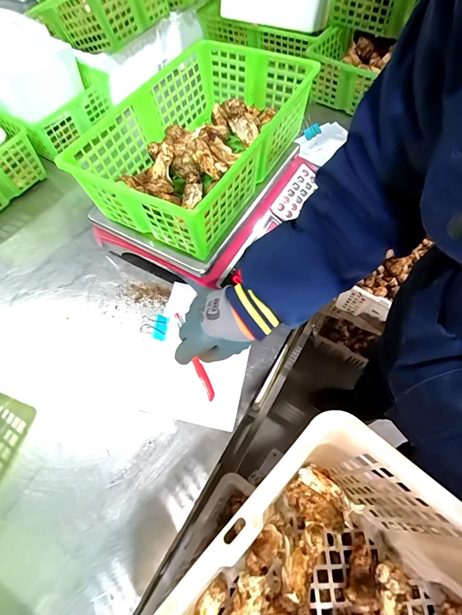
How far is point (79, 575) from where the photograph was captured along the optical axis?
1.236 feet

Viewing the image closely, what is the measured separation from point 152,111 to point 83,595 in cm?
63.6

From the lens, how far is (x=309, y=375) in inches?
45.36

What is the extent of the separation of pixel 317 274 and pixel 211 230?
15.1 centimetres

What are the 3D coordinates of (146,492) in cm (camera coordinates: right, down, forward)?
(-10.7, 23.4, 40.9)

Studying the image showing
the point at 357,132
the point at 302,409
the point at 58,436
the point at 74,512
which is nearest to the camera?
the point at 357,132

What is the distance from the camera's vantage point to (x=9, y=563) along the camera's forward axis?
0.384 m

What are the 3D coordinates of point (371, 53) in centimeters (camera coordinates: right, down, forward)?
(30.1, -54.3, 67.7)

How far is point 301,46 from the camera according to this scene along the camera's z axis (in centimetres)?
70.8

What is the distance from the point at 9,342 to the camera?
515mm

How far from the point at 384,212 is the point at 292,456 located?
0.243 m

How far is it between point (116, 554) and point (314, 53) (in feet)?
3.016

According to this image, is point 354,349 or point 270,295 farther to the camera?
point 354,349

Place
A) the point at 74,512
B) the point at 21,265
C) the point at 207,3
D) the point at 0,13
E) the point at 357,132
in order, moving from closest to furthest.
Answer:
1. the point at 357,132
2. the point at 74,512
3. the point at 21,265
4. the point at 0,13
5. the point at 207,3

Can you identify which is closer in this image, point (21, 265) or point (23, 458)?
point (23, 458)

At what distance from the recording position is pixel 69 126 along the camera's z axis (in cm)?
65.3

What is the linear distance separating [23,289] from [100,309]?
15.2 centimetres

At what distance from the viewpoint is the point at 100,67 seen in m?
0.683

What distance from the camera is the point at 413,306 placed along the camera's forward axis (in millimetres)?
402

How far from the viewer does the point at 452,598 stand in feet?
1.023

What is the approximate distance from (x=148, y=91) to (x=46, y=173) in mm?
337

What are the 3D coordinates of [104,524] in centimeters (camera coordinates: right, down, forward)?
(-15.4, 26.5, 39.6)

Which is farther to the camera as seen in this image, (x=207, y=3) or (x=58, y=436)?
(x=207, y=3)
